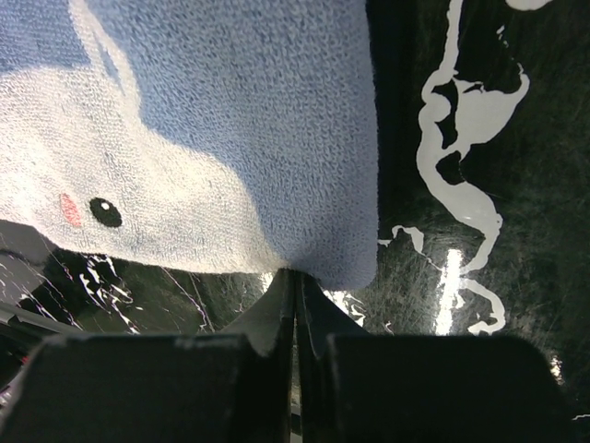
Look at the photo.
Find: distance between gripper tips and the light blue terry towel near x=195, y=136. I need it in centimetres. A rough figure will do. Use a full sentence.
The gap from the gripper tips to the light blue terry towel near x=195, y=136 is around 7 cm.
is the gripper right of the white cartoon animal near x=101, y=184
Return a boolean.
true
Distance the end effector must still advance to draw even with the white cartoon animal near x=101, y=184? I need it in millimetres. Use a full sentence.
The white cartoon animal near x=101, y=184 lies ahead of the gripper tips, along the gripper axis, by 17 mm.
